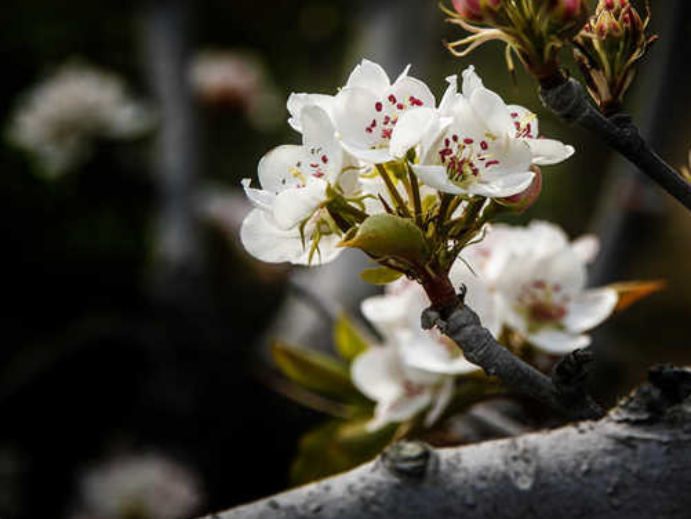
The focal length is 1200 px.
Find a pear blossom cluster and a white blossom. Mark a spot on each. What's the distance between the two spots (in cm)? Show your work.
Pear blossom cluster: pixel (395, 170), depth ≈ 26.4 cm
White blossom: pixel (297, 196), depth ≈ 25.5 cm
Gap across the image ≈ 2.1 cm
Depth gap = 26.4 - 25.5 = 0.9 cm
Straight-line distance = √(gap across the image² + depth gap²) = √(2.1² + 0.9²) = 2.3 cm
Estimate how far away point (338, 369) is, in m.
0.369
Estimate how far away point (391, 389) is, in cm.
34.1
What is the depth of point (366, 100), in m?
0.269
